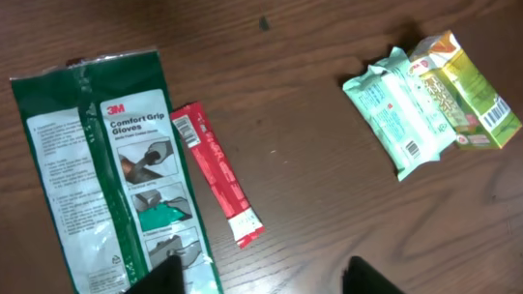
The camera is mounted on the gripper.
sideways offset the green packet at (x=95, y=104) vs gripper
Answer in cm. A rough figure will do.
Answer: left: 16 cm
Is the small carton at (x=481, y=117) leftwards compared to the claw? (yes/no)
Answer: no
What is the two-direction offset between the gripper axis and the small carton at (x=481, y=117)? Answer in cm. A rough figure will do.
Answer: right: 23 cm and down: 3 cm
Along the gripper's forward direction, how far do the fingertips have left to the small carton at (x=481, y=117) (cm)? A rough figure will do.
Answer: 24 cm
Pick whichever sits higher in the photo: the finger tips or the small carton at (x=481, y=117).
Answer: the small carton at (x=481, y=117)
